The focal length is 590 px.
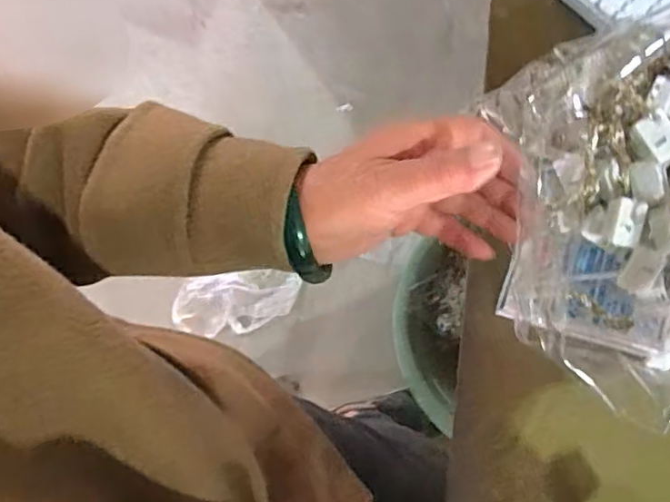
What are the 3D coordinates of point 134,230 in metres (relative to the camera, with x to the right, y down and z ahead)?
(-0.100, -0.010, 0.326)

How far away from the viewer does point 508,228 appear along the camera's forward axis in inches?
13.32

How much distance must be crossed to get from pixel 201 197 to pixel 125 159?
1.80 inches

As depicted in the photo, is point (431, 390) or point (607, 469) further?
point (431, 390)

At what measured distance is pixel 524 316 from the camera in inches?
14.66

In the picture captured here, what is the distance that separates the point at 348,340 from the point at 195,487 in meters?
0.820

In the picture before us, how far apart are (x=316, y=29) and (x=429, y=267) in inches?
23.76

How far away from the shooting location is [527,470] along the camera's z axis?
0.388m

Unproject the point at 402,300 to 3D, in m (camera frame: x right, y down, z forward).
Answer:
(0.111, 0.080, 0.951)

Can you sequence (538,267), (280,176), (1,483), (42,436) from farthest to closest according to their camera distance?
(538,267)
(280,176)
(42,436)
(1,483)

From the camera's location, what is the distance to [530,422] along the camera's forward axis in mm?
393

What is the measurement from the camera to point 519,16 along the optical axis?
455 mm

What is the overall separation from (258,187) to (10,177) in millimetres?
125

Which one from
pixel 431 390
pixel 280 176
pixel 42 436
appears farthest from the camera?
pixel 431 390

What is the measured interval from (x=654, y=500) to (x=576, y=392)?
0.084m

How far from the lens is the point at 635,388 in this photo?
374 millimetres

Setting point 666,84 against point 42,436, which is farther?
point 666,84

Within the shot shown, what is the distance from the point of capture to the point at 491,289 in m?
0.408

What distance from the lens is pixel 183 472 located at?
27.0cm

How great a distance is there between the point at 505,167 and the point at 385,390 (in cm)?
81.3

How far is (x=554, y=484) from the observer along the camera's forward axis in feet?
1.256

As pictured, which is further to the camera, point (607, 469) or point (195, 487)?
point (607, 469)

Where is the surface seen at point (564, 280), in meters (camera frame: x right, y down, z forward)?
(0.148, 0.019, 0.365)
